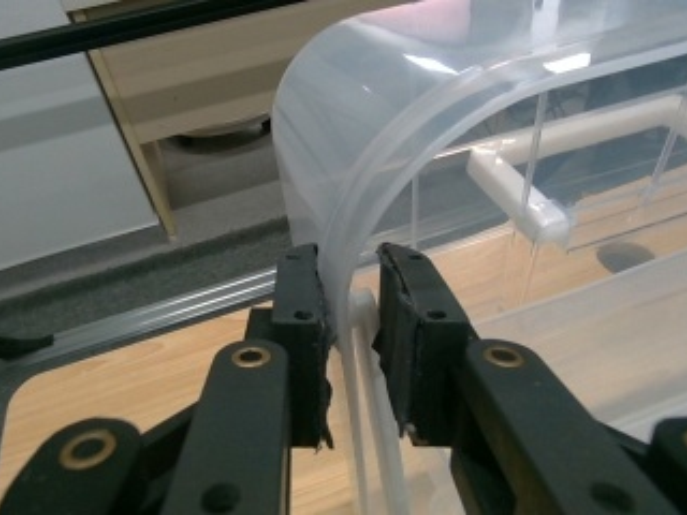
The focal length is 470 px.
- depth to the surface at [278, 76]: 125.4 centimetres
- distance the surface at [226, 417] to the surface at [78, 316]: 137.8 centimetres
- depth of the surface at [50, 408]: 35.4 centimetres
- the surface at [226, 417] range from camera: 5.8 centimetres
- farther from camera (the surface at [7, 299] vs the surface at [185, 33]): The surface at [7, 299]
- the surface at [28, 337] distance from viewpoint: 118.2 centimetres
- depth at the surface at [78, 316]: 122.6 centimetres
